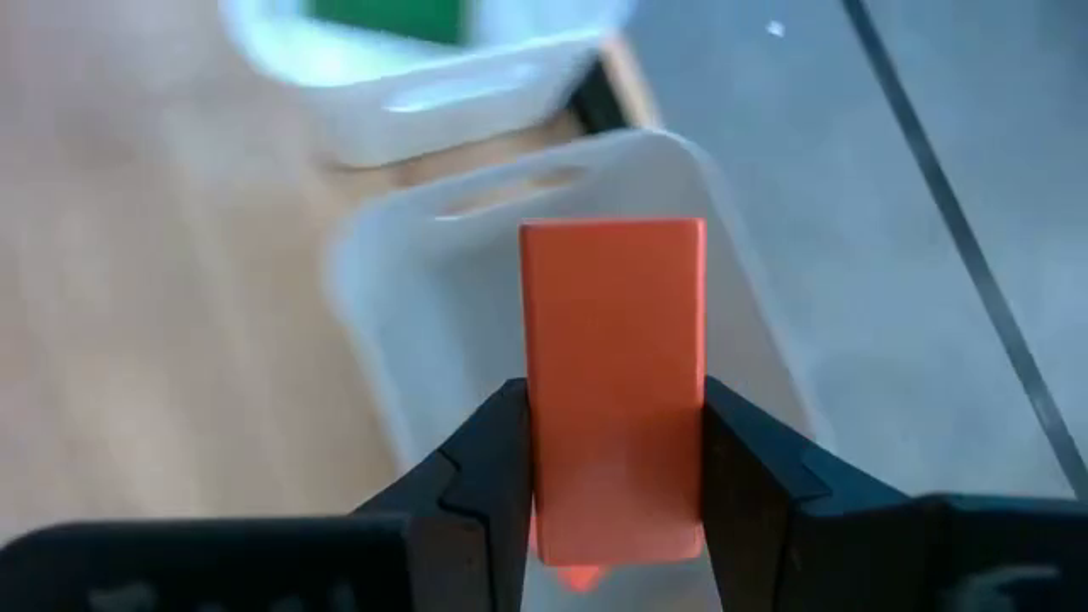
The salmon-pink plastic bar at 614,383 is roughly 28 mm across.
The camera's distance to the salmon-pink plastic bar at 614,383 comes out to 88 mm.
